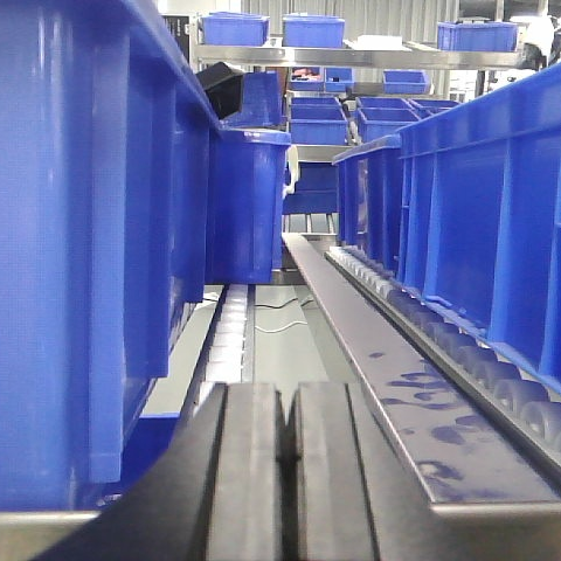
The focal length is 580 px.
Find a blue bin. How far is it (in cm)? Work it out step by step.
Position in the image: (248, 158)
Edges: (244, 283), (251, 131)
Apparent size = √((251 - 244)² + (283 - 131)²) = 152 px
True size ≈ 17.5 cm
Distance from the camera = focal length × true size / apparent size = 580 × 17.5 / 152 = 66.8 cm
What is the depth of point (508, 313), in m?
0.34
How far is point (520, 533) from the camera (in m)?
0.18
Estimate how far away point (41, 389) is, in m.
0.18
